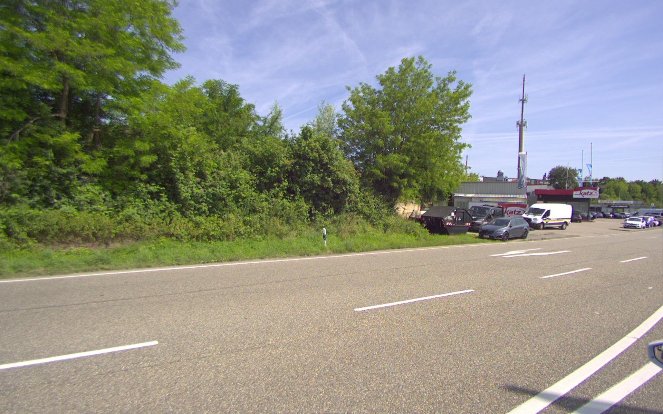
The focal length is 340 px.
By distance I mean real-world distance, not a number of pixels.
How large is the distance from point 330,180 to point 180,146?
25.2 ft

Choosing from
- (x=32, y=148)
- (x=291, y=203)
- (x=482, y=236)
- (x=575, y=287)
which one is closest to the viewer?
(x=575, y=287)

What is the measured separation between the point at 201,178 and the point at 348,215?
789 centimetres

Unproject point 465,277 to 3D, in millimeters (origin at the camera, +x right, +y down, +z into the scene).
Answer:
(3257, 1610, 8427)

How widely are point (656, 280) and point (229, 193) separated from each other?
1442cm

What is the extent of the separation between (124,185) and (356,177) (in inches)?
464

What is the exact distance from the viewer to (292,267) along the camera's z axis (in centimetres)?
973

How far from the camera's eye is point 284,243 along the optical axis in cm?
1387

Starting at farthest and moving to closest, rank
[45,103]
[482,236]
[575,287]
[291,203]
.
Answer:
[482,236], [291,203], [45,103], [575,287]

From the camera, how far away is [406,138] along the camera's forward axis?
74.7 feet

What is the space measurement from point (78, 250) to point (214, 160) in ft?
22.0

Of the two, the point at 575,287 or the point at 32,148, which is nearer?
the point at 575,287

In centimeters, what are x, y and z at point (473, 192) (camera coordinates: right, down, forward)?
(1805, -211, 4407)

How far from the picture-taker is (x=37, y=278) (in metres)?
7.92

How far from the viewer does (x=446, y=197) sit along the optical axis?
46.5 metres

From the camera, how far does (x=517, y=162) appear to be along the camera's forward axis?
37832mm

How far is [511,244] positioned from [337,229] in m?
8.93

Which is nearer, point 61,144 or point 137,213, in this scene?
point 61,144

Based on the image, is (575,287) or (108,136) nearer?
(575,287)

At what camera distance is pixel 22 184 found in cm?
1179

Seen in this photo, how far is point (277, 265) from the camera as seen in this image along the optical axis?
9.91 m

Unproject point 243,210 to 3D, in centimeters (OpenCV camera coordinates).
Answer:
(-429, 4, 1603)

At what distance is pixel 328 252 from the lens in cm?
1352
